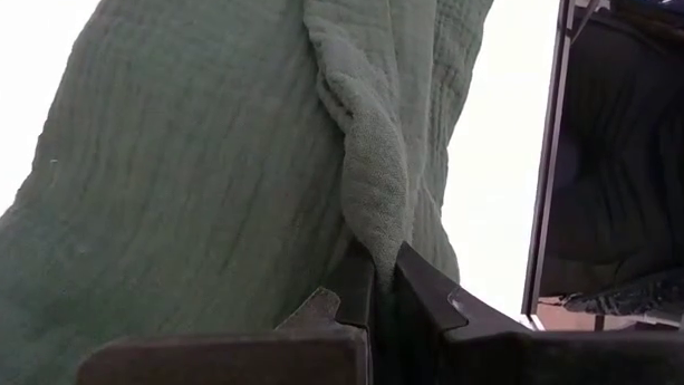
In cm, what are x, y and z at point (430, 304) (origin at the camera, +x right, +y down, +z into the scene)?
(1.6, 2.1, 6.6)

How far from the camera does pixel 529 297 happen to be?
10.03 inches

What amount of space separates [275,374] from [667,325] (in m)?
0.863

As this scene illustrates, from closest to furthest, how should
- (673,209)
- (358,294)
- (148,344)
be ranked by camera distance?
(148,344)
(358,294)
(673,209)

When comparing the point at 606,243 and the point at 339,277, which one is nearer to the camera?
the point at 339,277

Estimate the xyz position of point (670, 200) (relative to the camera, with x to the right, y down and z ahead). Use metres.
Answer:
(0.562, 0.013, 0.604)

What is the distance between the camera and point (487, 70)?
0.791ft

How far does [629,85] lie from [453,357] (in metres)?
0.819

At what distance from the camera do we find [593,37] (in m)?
0.687

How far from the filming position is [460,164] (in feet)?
0.748

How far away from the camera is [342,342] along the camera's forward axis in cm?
3.5

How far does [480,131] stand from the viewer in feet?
0.778

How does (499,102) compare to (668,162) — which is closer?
(499,102)

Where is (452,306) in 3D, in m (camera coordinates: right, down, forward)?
(0.020, 0.021, 0.065)

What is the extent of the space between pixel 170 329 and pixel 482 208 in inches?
7.56

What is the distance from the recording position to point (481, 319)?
60 mm

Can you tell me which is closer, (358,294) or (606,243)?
(358,294)

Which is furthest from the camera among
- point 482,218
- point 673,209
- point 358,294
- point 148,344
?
point 673,209

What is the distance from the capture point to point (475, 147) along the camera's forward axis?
23.4cm

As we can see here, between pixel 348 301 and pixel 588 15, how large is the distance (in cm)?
32.7

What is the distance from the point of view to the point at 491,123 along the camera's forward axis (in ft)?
0.793

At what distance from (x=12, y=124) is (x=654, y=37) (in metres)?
0.897

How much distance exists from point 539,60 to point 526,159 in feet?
0.248
